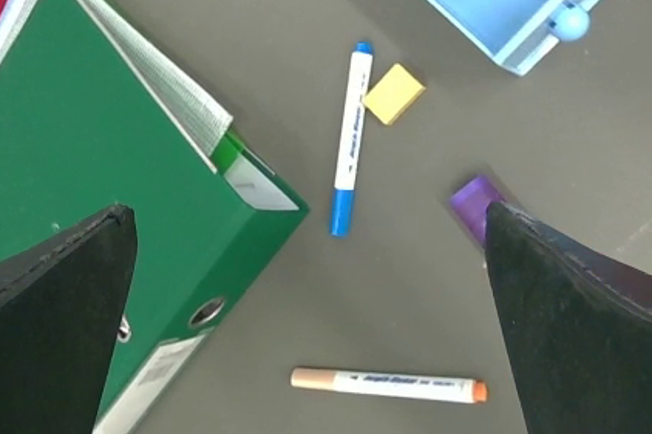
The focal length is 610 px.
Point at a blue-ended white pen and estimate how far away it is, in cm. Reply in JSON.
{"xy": [362, 56], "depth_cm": 38.0}
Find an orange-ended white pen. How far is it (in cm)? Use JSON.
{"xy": [365, 383], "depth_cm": 37.2}
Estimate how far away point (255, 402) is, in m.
0.413
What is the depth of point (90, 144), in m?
0.421
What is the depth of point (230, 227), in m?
0.346
